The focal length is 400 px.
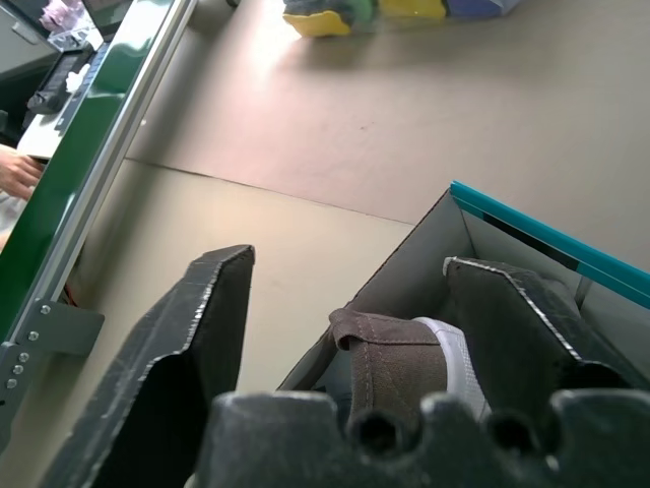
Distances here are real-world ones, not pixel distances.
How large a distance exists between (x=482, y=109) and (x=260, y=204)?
19.9cm

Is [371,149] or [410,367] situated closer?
[410,367]

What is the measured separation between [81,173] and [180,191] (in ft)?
0.332

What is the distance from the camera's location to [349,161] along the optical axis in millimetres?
340

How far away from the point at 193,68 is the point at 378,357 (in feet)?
1.626

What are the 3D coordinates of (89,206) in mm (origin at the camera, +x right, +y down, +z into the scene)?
(-199, -29, 340)

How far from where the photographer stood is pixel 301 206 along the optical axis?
0.344 m

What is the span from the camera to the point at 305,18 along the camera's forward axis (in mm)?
393

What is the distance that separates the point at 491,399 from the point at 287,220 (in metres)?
0.275

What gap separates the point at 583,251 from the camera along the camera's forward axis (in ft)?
0.467

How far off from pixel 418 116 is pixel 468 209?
6.68 inches

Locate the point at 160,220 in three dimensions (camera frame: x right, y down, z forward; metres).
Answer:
(-0.170, -0.022, 0.421)

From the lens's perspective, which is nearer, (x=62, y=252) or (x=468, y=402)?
(x=468, y=402)

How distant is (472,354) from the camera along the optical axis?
0.305 ft

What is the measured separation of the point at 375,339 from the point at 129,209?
38.8 centimetres

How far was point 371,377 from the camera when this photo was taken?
14.6 centimetres

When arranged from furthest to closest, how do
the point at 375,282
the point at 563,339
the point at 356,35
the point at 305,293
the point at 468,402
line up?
1. the point at 356,35
2. the point at 305,293
3. the point at 375,282
4. the point at 468,402
5. the point at 563,339

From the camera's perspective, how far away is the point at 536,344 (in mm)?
66

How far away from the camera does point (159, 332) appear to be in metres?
0.062

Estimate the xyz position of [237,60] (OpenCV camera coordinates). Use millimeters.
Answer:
(-104, -218, 485)

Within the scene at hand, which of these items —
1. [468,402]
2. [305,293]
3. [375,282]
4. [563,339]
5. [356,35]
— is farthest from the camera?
[356,35]

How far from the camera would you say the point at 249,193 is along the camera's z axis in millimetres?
381

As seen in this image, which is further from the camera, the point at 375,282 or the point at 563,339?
the point at 375,282
